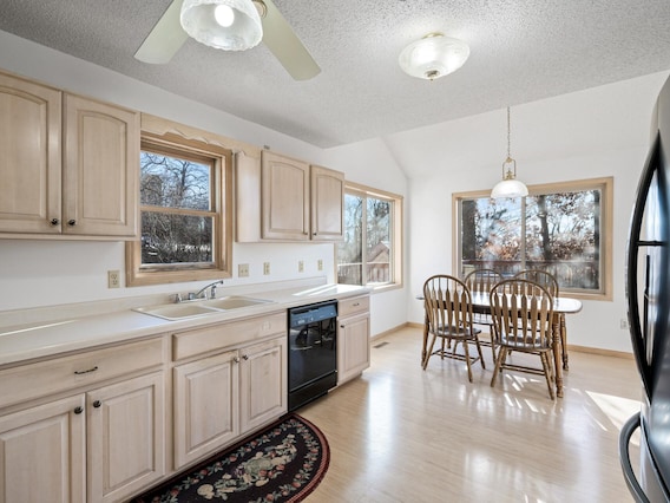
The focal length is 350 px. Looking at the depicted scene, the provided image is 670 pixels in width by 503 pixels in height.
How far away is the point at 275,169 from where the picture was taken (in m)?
2.93

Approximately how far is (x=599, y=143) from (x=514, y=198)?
1089mm

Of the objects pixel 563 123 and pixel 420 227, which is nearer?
pixel 563 123

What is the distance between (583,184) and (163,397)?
503cm

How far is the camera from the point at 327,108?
276 cm

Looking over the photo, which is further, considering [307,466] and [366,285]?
[366,285]

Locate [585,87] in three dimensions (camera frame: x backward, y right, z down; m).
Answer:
(-2.45, 1.70, -1.11)

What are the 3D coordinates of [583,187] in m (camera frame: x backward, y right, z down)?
(-4.48, 3.08, -0.80)

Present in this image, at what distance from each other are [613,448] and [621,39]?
246 cm

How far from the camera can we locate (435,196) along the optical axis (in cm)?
552

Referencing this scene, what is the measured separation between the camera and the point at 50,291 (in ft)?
6.12

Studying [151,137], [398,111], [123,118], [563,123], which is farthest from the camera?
[563,123]

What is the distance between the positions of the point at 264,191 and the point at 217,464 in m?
1.94

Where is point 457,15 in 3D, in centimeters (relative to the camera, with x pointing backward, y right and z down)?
(-168, 58, -112)

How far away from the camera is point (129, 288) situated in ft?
7.23

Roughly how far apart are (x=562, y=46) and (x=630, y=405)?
2.86 metres

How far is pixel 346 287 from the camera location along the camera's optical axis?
3604 mm

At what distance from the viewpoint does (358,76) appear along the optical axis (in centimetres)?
226

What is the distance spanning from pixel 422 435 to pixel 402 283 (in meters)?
3.24

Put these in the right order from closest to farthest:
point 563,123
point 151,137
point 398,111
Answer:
point 151,137, point 398,111, point 563,123

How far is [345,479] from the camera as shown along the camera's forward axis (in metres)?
1.99

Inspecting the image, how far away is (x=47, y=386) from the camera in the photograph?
139 cm

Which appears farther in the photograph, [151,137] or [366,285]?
[366,285]
